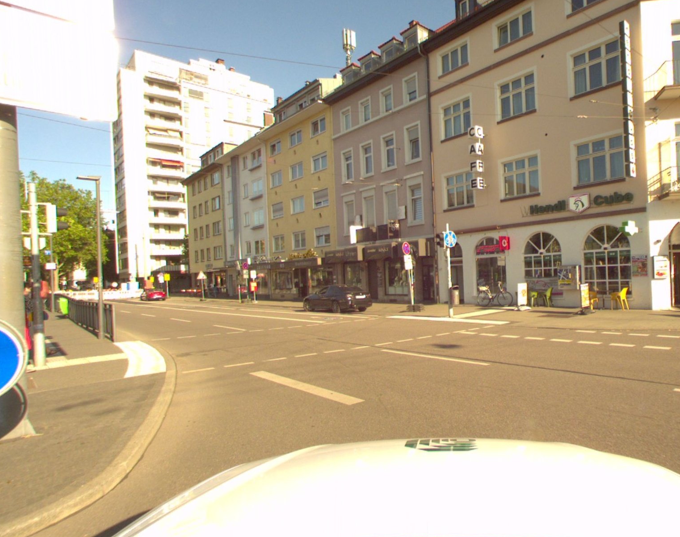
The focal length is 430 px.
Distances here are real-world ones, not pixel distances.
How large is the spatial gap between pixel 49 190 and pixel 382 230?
67.5ft

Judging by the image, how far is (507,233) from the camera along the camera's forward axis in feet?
64.9

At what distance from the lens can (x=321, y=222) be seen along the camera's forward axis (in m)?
34.0

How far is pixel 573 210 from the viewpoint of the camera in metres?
16.9

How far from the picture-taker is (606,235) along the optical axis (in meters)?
15.9

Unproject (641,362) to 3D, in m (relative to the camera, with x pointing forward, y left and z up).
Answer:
(6.11, -4.81, -1.50)

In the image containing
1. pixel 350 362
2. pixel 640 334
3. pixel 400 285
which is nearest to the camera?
pixel 350 362

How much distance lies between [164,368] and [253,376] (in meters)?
1.64

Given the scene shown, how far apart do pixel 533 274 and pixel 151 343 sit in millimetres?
15135

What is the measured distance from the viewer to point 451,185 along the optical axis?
23054 millimetres

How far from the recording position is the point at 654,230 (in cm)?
1409

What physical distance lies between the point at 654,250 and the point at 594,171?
13.7 feet

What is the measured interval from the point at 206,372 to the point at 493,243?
1640 centimetres

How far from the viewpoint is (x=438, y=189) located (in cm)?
2370

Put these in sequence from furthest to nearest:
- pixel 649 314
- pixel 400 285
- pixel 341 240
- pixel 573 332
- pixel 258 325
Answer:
pixel 341 240
pixel 400 285
pixel 258 325
pixel 649 314
pixel 573 332

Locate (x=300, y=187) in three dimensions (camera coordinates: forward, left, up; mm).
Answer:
(36449, 2908, 6429)

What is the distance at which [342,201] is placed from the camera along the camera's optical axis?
103 feet

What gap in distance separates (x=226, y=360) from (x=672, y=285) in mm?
15622

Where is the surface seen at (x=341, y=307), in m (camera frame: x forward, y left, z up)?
(22.38, -0.22, -1.97)

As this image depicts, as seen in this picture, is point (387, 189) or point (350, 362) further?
point (387, 189)

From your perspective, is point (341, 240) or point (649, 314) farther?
point (341, 240)

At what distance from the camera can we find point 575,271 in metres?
16.5
